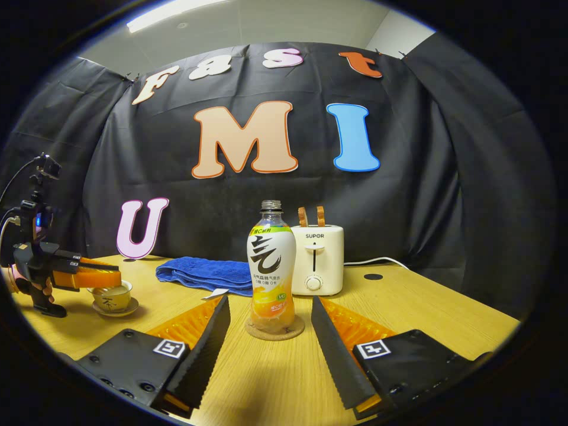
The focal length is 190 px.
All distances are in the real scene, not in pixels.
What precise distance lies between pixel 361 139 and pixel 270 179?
38.8cm

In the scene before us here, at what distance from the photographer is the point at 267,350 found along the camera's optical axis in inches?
7.68

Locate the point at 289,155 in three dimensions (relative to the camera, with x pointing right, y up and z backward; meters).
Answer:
(0.019, 0.231, -0.642)

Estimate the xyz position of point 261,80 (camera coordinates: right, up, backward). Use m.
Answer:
(-0.091, 0.669, -0.643)

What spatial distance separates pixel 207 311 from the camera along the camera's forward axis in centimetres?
10.8

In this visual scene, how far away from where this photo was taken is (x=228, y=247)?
2.357 feet

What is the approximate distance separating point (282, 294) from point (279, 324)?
63 millimetres

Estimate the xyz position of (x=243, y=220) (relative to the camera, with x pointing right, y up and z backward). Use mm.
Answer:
(-151, -34, -693)

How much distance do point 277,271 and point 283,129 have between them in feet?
1.944

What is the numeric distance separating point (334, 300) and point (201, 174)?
2.047 ft

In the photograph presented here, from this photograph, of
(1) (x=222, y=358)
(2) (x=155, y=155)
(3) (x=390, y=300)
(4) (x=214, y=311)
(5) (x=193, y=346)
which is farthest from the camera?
(2) (x=155, y=155)

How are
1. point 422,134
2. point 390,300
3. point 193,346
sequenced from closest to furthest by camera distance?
point 193,346, point 390,300, point 422,134

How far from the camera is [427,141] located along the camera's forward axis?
0.588 m

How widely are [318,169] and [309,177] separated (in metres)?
0.047

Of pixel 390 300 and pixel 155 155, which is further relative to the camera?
pixel 155 155

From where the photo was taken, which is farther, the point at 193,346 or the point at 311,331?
the point at 311,331

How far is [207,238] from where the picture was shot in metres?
0.720

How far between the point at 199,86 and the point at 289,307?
1.039 metres

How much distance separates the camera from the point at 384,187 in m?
0.614

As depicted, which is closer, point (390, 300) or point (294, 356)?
point (294, 356)

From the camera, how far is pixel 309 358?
17.4 cm

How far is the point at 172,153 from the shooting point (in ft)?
2.250

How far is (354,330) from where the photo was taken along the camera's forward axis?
8.7cm
